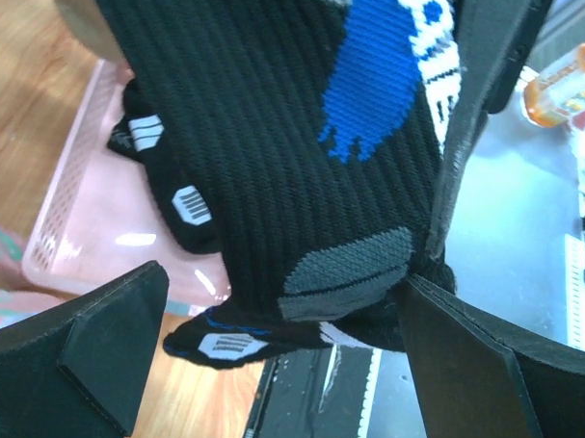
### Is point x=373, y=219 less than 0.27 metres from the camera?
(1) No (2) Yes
2

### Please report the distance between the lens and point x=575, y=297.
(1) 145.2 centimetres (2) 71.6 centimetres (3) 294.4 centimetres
2

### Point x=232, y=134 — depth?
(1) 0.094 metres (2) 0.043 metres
1

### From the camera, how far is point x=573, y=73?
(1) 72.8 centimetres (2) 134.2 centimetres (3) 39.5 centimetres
1

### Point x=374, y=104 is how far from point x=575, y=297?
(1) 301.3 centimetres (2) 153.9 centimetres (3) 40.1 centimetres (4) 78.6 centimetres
4

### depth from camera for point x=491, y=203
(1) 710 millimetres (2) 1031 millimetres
1

